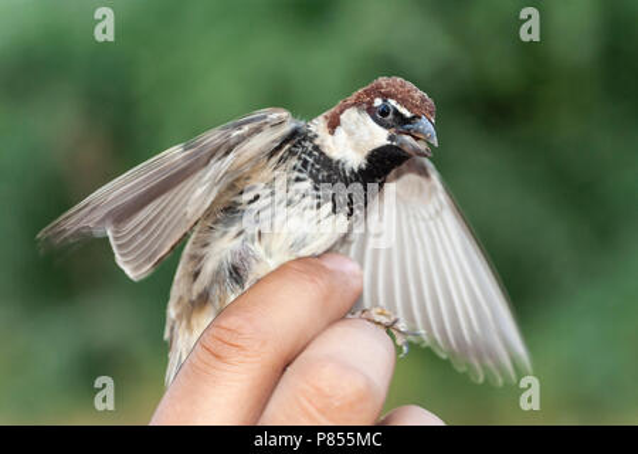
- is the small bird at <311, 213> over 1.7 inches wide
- Yes
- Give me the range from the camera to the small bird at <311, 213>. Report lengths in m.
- 0.281 metres
